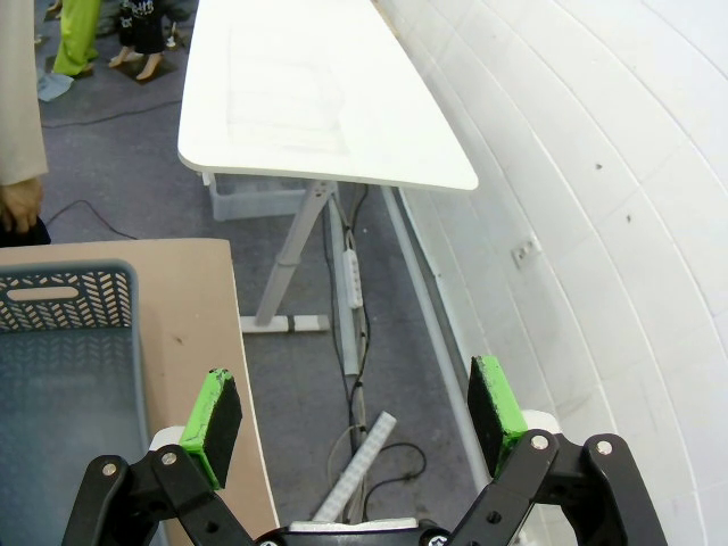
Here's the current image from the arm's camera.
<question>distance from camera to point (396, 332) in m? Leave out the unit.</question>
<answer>1.81</answer>
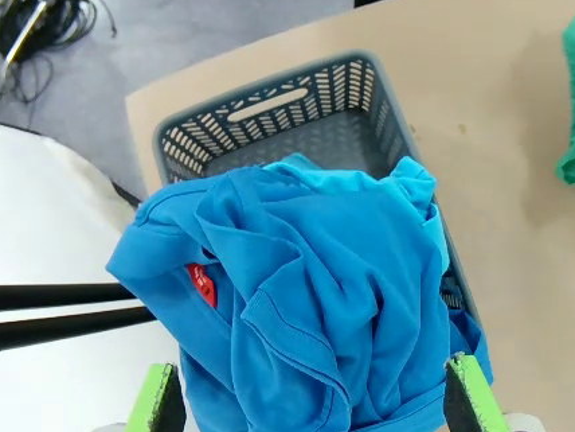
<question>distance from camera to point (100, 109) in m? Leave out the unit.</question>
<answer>1.58</answer>
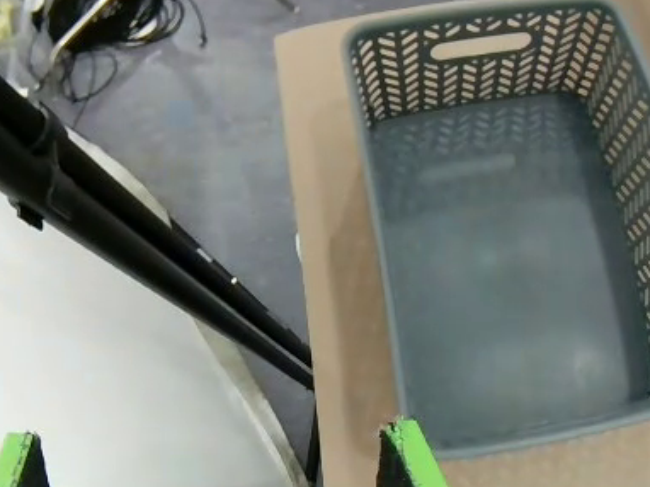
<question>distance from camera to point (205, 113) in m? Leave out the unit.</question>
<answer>1.63</answer>
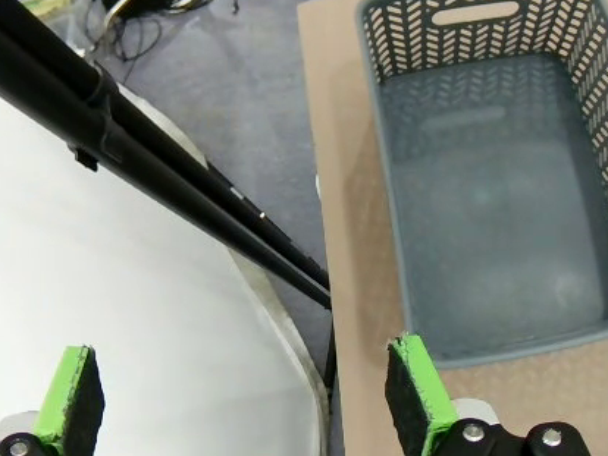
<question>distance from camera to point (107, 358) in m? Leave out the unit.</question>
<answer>0.57</answer>
